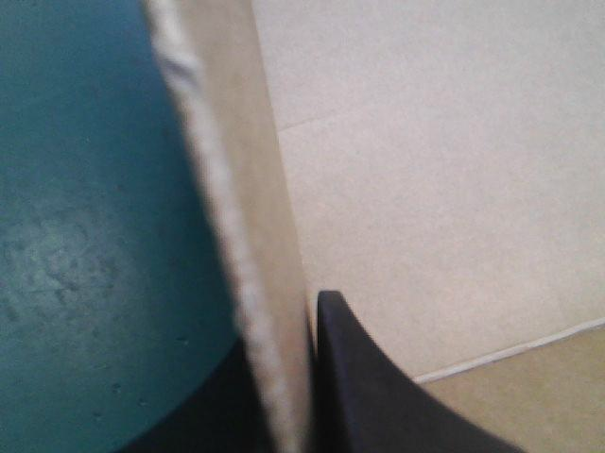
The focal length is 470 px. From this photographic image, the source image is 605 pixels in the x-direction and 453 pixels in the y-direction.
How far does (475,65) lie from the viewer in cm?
16.3

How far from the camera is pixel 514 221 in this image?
175 mm

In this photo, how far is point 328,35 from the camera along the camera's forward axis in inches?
6.13

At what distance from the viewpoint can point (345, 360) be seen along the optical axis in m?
0.083

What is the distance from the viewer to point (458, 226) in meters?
0.172

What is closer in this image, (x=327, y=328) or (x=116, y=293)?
(x=327, y=328)

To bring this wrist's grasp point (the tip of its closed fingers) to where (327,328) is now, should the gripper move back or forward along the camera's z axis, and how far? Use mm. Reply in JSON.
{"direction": "back", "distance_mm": 25}

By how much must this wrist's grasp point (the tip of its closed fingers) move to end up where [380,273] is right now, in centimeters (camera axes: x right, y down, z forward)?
(2.9, -0.5, 5.7)

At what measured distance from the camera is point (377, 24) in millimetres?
157

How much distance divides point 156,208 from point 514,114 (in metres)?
0.131

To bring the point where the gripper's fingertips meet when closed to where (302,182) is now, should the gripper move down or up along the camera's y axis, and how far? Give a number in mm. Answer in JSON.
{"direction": "up", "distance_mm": 39}

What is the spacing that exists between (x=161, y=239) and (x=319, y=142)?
2.56 inches

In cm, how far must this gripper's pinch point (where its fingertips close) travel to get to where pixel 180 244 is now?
6.7

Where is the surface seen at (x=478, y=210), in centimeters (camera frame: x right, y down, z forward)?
(6.6, 0.3, 17.2)

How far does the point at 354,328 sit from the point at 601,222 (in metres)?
0.137

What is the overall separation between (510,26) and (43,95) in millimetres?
157

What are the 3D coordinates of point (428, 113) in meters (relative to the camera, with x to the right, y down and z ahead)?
(0.046, -0.032, 0.165)

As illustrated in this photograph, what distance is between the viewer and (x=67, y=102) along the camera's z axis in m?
0.152

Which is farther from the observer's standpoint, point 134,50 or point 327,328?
point 134,50

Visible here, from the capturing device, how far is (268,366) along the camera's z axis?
0.082 meters

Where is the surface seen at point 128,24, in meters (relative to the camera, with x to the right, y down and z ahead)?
(-0.054, -0.057, 0.150)

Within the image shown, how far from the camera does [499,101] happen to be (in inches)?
6.57

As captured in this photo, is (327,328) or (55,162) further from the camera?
(55,162)

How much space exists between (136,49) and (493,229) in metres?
0.139

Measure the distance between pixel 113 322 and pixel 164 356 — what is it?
0.88 inches
